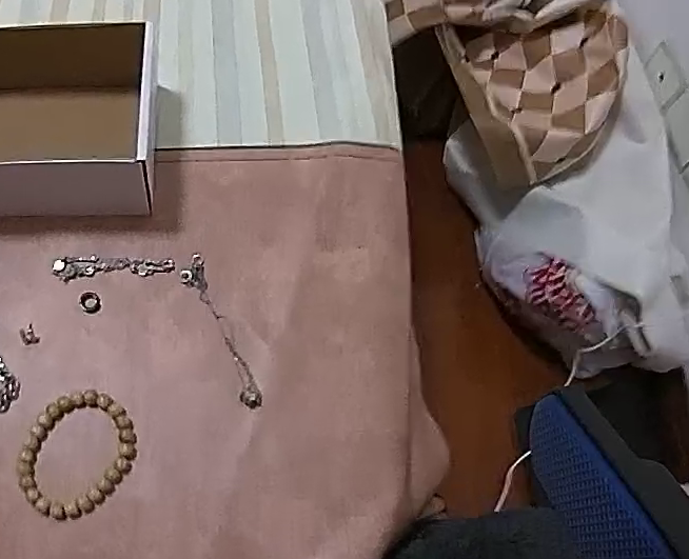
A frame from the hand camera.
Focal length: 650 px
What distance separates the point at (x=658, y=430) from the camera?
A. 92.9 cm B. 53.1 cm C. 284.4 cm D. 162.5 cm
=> A
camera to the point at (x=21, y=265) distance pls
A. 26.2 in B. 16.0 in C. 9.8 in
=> B
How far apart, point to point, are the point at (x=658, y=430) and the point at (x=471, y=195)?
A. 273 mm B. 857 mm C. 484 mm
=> C
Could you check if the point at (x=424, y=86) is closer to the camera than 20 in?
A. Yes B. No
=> B
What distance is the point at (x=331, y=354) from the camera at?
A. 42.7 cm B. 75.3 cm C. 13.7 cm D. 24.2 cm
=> A
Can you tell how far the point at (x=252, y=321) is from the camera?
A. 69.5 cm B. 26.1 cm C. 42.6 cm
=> C
